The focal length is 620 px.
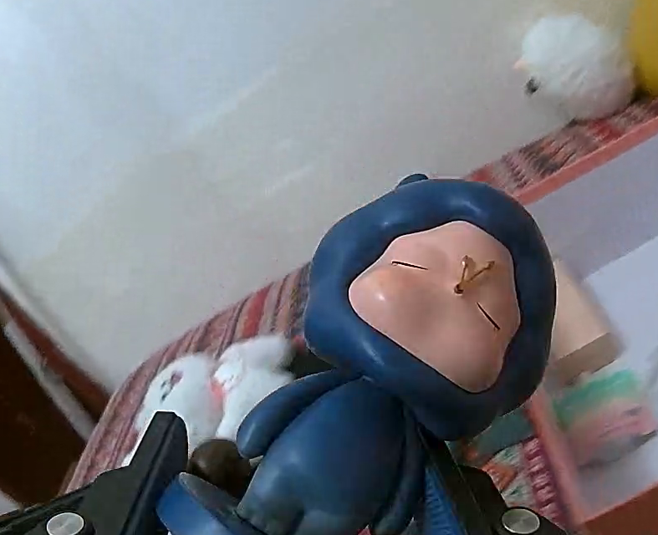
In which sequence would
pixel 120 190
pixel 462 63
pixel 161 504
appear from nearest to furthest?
pixel 161 504, pixel 462 63, pixel 120 190

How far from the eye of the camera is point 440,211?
4.02 inches

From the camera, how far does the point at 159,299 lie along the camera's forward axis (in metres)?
1.100

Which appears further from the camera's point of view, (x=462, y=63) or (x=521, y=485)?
(x=462, y=63)

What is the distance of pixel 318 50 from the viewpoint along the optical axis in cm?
84.8

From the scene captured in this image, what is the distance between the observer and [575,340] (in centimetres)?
45.7

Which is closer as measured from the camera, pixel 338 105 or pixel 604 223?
pixel 604 223

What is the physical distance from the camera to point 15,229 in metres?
1.052

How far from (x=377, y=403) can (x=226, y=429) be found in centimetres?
58.5

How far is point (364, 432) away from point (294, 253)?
0.943 metres

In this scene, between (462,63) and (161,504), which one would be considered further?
(462,63)

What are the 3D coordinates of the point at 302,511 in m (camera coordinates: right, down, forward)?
(-0.004, 0.035, 0.079)

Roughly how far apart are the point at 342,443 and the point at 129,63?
93.6 cm

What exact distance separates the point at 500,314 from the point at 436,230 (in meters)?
0.019

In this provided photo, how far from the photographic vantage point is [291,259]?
103.1cm

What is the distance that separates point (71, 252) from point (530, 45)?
36.00 inches

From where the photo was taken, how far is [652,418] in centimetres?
38.2

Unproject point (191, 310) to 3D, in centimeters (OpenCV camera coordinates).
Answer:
(-26.8, 8.3, 110.3)

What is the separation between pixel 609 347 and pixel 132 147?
81.6 centimetres

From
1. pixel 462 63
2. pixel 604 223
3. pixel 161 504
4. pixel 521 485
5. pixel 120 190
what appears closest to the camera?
pixel 161 504

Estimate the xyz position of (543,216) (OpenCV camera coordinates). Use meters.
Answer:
(0.203, -0.050, 0.521)

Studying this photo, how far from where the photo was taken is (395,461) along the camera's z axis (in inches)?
3.34

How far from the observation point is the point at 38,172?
3.239 feet
